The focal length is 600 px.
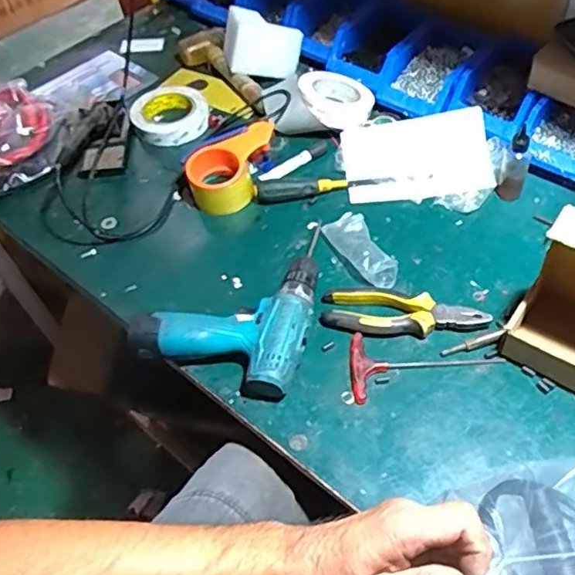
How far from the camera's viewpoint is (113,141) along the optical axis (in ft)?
3.120

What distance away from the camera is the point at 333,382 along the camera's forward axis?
683 mm

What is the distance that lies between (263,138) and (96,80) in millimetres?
365

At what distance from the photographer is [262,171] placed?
0.904m

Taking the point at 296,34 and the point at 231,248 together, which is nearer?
the point at 231,248

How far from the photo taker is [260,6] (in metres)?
1.099

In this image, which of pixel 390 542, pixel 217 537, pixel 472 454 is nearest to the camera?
pixel 390 542

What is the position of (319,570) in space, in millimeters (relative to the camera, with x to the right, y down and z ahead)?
(21, 184, 377)

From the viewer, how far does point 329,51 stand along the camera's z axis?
3.316ft

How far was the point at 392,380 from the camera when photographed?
0.666 metres

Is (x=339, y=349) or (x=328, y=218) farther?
(x=328, y=218)

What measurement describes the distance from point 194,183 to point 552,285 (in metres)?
0.497

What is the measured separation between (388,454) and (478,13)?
0.871 metres

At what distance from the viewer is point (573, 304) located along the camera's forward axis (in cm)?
70.8

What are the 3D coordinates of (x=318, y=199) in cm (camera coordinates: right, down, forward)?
(4.7, -12.5, 86.0)

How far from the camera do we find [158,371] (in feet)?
3.396

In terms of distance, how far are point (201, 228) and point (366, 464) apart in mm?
407

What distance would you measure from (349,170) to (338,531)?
0.598 meters

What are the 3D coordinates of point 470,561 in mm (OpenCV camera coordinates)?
(115, 172, 356)

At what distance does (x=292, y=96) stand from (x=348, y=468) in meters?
0.578

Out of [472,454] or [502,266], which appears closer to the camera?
[472,454]

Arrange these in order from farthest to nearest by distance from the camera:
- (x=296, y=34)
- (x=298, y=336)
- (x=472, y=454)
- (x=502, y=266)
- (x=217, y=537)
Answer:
(x=296, y=34) > (x=502, y=266) > (x=298, y=336) > (x=472, y=454) > (x=217, y=537)

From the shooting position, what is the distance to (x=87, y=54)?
3.691 feet
